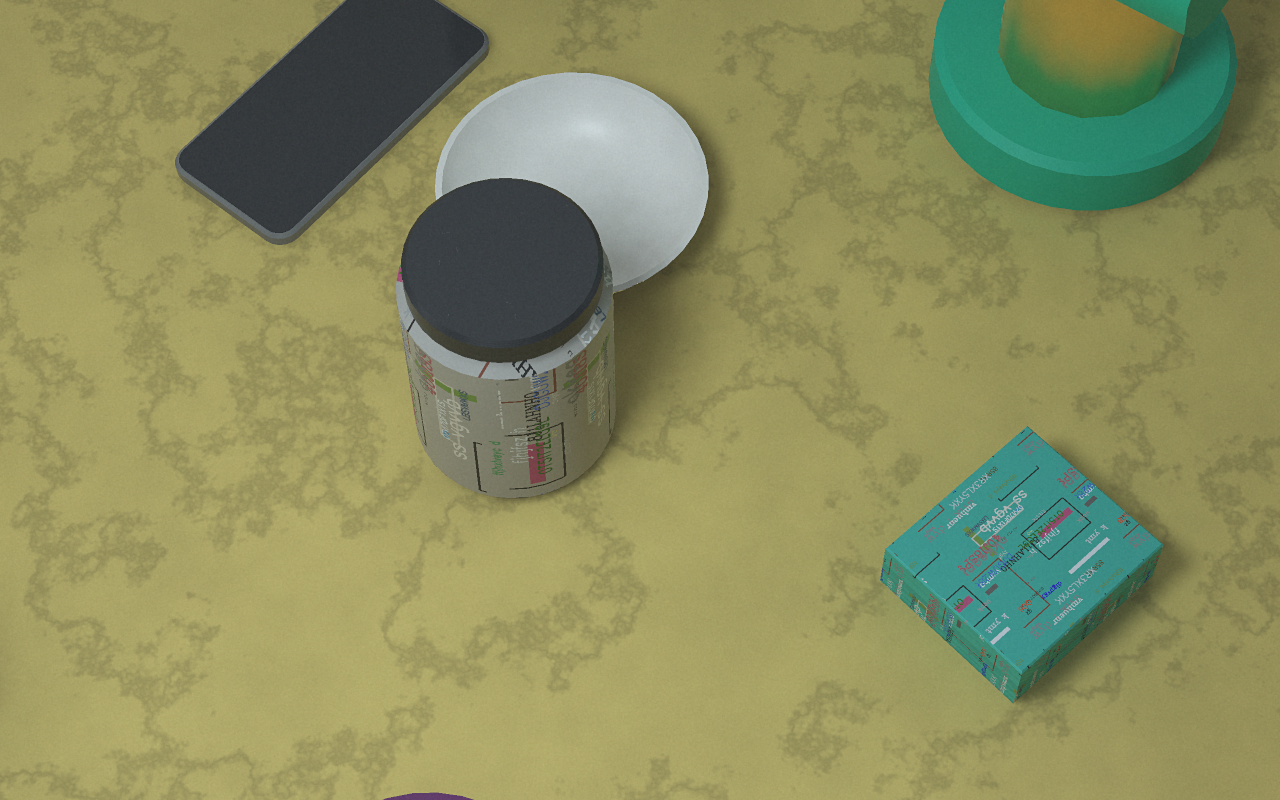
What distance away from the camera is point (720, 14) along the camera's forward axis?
1.255 meters

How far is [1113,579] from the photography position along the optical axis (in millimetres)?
1073

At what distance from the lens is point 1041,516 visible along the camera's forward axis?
1087mm

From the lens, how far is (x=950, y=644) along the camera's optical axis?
42.92 inches

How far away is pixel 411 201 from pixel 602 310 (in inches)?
7.33

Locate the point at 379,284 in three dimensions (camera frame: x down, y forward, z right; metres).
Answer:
(-0.051, 1.180, -0.115)

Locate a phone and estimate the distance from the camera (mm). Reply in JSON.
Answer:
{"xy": [329, 112], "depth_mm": 1217}

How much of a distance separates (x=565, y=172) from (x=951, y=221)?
0.575 feet

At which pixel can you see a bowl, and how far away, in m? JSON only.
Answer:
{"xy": [591, 161], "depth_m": 1.208}

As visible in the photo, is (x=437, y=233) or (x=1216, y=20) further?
(x=1216, y=20)

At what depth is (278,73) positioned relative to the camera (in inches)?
48.35

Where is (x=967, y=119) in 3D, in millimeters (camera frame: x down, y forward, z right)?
(-125, 1185, 146)

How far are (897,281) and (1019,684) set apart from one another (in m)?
0.207

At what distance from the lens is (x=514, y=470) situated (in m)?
1.099

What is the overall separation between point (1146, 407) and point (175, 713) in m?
0.430

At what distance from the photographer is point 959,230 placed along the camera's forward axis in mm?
1193

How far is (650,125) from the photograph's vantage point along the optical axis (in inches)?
47.32

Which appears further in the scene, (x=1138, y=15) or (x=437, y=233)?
(x=1138, y=15)

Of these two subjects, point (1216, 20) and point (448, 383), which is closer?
point (448, 383)
